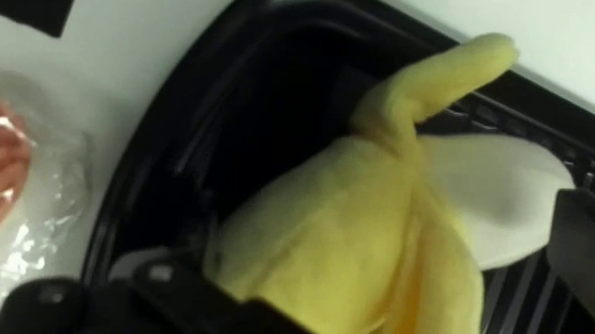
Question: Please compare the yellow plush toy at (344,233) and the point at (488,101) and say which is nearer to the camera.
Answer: the yellow plush toy at (344,233)

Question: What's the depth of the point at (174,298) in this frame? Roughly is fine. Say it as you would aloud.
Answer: eleven centimetres

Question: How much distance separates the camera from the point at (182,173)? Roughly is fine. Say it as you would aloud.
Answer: sixteen centimetres

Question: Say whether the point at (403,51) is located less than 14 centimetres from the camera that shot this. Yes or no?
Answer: no

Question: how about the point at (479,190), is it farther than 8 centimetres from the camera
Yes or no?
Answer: yes

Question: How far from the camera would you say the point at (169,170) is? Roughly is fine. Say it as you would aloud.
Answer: sixteen centimetres

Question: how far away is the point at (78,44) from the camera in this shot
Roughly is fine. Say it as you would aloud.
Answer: sixteen centimetres

